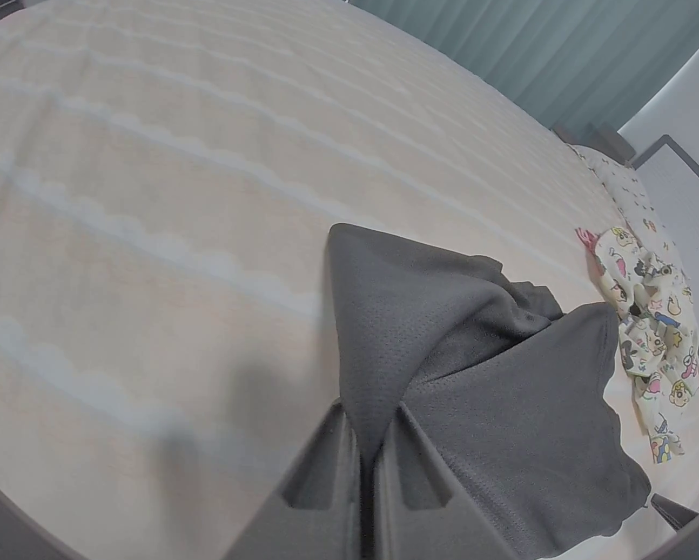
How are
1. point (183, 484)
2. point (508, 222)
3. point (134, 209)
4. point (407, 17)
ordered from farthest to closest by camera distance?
1. point (407, 17)
2. point (508, 222)
3. point (134, 209)
4. point (183, 484)

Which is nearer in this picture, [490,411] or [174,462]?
[174,462]

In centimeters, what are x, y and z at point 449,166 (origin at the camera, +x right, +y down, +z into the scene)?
(11.8, -13.3, 30.2)

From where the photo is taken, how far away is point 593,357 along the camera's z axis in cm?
20.5

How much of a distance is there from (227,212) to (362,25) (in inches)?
29.78

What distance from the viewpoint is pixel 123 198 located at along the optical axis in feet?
0.429

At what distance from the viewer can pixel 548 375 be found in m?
0.172

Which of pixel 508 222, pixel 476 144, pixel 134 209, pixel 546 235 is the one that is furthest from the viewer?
pixel 476 144

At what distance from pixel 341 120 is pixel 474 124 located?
13.21 inches

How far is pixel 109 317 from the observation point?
105mm

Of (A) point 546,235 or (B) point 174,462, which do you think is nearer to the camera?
(B) point 174,462

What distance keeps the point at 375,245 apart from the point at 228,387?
0.106 metres

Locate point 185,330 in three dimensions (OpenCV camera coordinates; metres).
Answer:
(-0.075, 0.024, 0.118)

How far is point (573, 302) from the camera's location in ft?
0.926

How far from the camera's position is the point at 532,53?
0.964m

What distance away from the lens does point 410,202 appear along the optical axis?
23.2 cm

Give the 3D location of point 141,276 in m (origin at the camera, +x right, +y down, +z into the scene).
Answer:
(-0.101, 0.000, 0.119)

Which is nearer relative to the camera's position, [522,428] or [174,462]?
[174,462]

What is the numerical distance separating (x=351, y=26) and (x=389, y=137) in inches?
19.91

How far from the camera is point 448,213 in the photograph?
0.818 feet

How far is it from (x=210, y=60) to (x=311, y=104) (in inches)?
4.72

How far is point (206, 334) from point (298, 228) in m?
0.083

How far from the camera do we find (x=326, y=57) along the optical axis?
1.085ft
